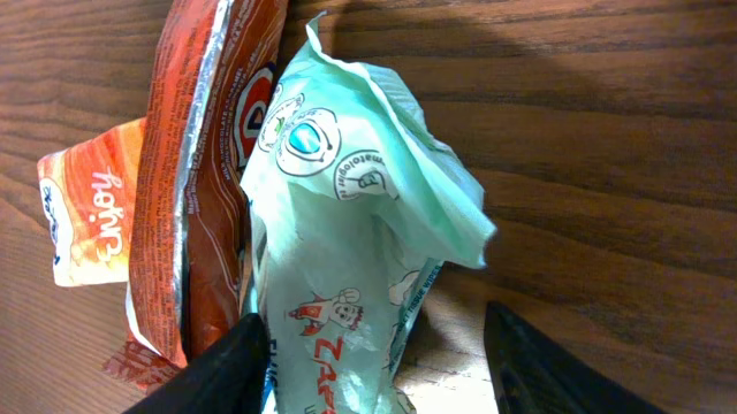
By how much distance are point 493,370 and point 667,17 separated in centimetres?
8.8

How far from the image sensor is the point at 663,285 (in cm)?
8.4

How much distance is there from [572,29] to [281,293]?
3.60 inches

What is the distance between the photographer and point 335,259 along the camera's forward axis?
0.077 metres

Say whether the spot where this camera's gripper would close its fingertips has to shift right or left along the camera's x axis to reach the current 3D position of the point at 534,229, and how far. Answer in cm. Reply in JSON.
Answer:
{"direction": "right", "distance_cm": 4.3}

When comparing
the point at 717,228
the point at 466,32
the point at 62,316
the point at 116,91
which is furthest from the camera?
the point at 62,316

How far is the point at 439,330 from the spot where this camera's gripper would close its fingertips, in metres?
0.025

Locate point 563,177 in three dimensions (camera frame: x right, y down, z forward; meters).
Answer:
(0.049, -0.007, 0.091)

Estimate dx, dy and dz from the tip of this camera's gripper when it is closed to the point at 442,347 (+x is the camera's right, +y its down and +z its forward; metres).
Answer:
(0.022, 0.006, 0.012)

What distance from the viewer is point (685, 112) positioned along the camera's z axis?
0.263 feet

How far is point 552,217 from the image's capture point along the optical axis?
93mm

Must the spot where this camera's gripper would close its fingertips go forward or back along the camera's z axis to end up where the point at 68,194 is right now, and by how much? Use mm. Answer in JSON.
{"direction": "forward", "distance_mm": 42}

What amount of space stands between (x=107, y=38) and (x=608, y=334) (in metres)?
0.219

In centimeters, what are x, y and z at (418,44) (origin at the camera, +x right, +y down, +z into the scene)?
(1.5, -4.6, 10.5)

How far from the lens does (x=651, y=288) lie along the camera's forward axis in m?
0.085

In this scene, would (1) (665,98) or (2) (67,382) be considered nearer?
(1) (665,98)

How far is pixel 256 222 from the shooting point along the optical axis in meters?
0.080

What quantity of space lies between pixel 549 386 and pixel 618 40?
0.077 m

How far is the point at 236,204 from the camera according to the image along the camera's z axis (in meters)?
0.108

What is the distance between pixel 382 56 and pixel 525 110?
44 mm

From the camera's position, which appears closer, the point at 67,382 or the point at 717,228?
the point at 717,228

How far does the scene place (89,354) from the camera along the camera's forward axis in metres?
0.191

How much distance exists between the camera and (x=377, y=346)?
8.2 cm

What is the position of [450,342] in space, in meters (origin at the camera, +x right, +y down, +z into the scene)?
(0.024, 0.039, 0.106)

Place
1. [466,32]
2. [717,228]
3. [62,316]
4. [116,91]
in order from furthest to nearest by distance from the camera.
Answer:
[62,316], [116,91], [466,32], [717,228]

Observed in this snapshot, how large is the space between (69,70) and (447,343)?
8.39 inches

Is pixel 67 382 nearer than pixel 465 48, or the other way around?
pixel 465 48
